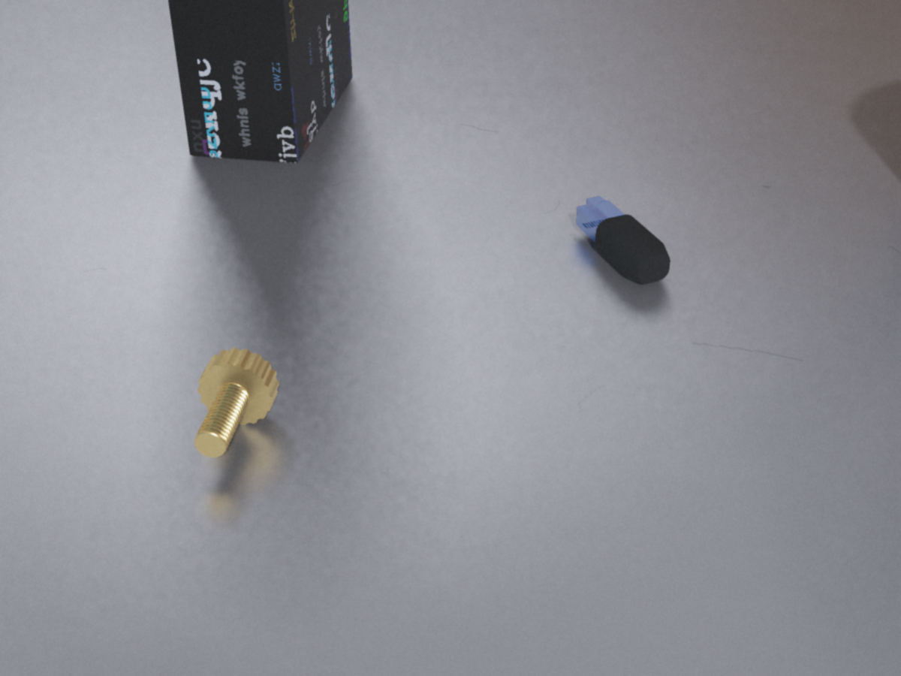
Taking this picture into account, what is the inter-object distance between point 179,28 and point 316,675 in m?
0.256

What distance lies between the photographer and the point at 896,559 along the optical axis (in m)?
0.258

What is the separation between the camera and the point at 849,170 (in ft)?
1.384

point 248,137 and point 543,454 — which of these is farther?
point 248,137

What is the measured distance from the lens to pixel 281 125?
421mm

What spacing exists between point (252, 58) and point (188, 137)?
42 millimetres

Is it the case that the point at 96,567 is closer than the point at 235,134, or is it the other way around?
the point at 96,567

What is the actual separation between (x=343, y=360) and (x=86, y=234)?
4.57 inches

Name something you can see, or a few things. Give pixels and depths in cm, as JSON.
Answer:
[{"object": "plug", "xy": [624, 241], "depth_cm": 35.5}]

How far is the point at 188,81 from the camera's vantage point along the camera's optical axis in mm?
418

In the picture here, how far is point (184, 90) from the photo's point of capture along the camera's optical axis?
0.420m

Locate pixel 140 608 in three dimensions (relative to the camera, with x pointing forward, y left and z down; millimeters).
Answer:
(248, 65, 57)

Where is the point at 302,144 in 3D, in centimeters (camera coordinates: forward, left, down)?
(43.3, 5.5, -7.1)

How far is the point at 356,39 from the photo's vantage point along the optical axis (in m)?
0.540

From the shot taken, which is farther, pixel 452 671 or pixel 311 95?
pixel 311 95

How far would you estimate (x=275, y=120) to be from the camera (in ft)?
1.379

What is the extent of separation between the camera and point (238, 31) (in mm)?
404

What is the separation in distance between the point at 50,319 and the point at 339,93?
180 mm
